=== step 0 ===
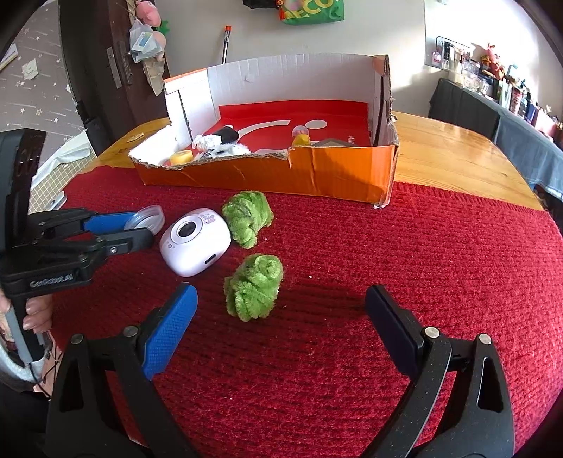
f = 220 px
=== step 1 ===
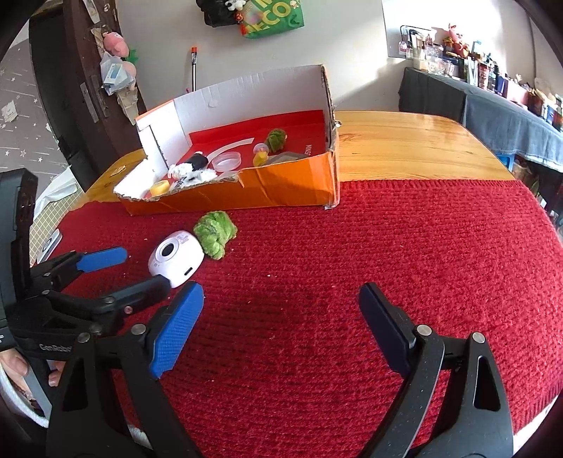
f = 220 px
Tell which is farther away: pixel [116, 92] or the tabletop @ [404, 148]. Pixel [116, 92].
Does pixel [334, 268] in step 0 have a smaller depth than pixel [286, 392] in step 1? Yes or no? No.
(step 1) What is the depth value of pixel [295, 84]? 28.1 cm.
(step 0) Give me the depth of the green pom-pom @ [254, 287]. 11.6 cm.
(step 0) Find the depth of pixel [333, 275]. 13.5 cm.
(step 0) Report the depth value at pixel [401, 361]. 6.3 cm.
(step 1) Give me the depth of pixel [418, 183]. 19.4 cm.
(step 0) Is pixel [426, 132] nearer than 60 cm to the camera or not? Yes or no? Yes.
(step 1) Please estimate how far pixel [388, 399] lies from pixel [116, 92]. 152.5 cm.
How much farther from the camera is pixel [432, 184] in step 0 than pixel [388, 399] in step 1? 10.0 cm.
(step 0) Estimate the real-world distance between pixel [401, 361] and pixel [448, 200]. 17.8 cm.
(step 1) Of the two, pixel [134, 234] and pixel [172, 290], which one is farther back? Pixel [134, 234].
